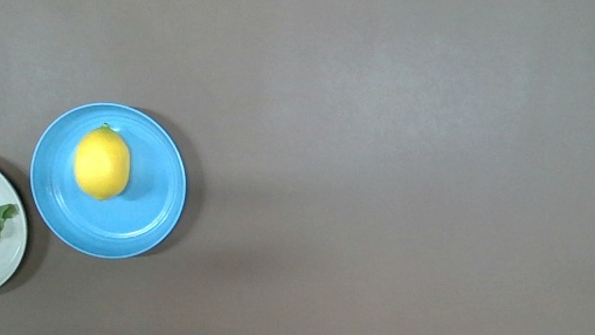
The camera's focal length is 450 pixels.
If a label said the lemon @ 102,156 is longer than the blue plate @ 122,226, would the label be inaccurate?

yes

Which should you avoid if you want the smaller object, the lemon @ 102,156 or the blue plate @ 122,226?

the blue plate

